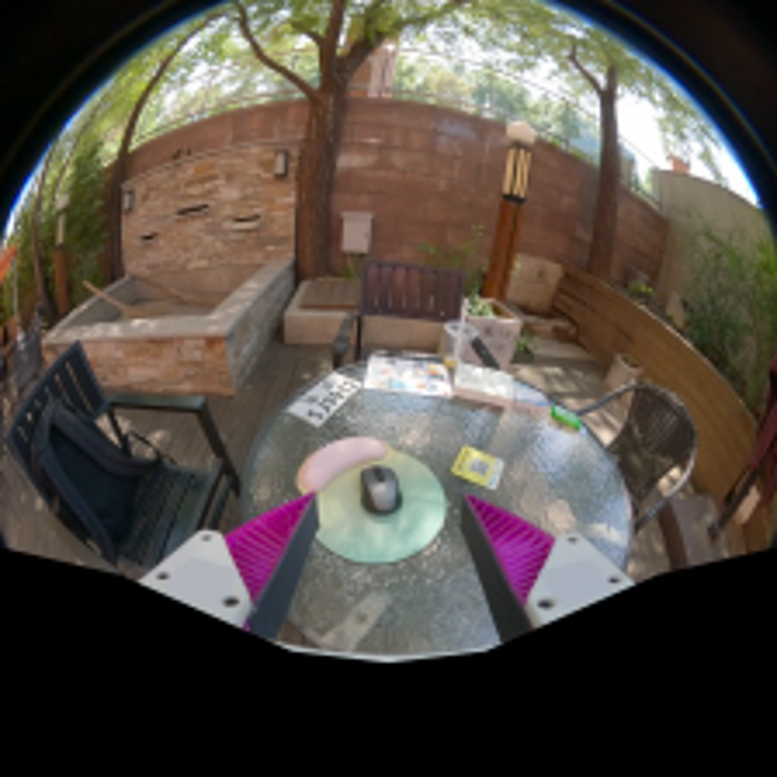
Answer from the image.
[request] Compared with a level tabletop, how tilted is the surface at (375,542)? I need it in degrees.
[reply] 1
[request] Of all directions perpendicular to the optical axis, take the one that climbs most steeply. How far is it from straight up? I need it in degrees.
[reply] 36
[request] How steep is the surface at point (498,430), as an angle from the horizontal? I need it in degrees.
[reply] 0
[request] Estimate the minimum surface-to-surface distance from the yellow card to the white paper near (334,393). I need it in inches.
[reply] 10.2
